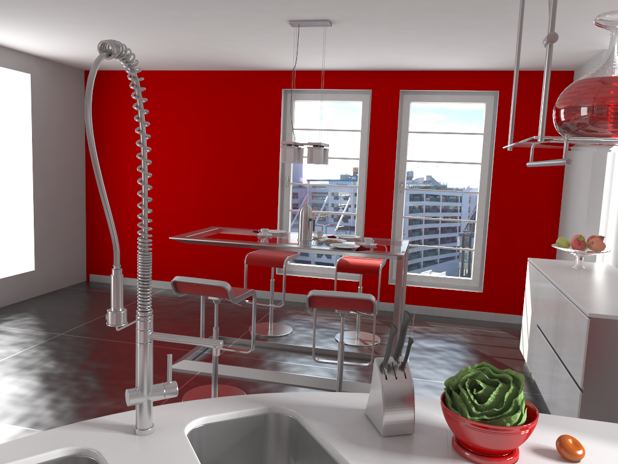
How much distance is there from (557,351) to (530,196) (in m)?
2.60

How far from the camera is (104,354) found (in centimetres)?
428

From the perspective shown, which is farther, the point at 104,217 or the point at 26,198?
the point at 104,217

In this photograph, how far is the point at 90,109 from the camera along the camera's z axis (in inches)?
41.0

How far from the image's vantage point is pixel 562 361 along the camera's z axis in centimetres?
313

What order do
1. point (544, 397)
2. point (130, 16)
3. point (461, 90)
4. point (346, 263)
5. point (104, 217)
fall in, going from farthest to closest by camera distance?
point (104, 217), point (461, 90), point (346, 263), point (130, 16), point (544, 397)

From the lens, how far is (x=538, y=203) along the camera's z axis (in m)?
5.49

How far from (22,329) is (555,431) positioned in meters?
4.68

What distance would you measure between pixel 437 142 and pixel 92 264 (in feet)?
14.6

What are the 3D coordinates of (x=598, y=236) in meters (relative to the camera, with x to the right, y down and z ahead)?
(2.17, 0.03, 4.01)

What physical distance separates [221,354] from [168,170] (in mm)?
2822

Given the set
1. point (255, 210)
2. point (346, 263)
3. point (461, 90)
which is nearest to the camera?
point (346, 263)

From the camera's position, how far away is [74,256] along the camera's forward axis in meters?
6.55

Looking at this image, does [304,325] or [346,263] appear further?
[304,325]

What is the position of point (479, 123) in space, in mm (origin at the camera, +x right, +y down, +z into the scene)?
(1801, -1144, 5654)

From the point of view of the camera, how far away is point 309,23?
3.87 metres

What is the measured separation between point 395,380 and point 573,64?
15.4ft

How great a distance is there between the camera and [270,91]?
6.00m

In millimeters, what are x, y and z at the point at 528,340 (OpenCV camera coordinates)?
(1714, 844, 4169)

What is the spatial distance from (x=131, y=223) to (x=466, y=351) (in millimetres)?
4176

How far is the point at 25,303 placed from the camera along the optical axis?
565 centimetres

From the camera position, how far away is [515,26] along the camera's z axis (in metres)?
3.81

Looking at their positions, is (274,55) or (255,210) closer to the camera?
(274,55)
